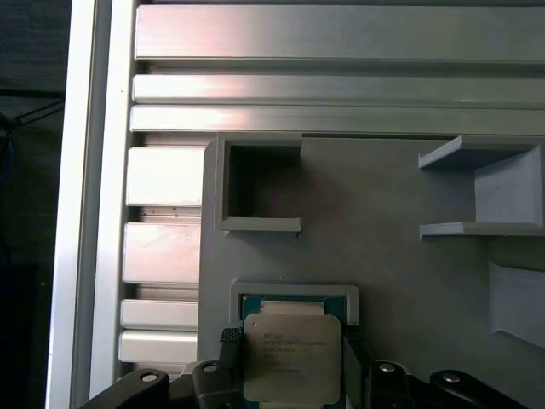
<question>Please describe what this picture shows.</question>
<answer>The picture shows a processor chip with a metallic lid between black gripper fingers, above a grey plate with raised holders that rests on a slotted metal surface.</answer>
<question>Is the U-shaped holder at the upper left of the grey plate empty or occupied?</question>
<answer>The holder at the upper left of the grey plate is empty.</answer>
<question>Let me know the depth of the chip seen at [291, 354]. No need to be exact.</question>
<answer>6 inches</answer>
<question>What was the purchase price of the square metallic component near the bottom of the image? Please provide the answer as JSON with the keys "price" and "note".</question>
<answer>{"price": null, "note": "The purchase price cannot be determined from the photo."}</answer>
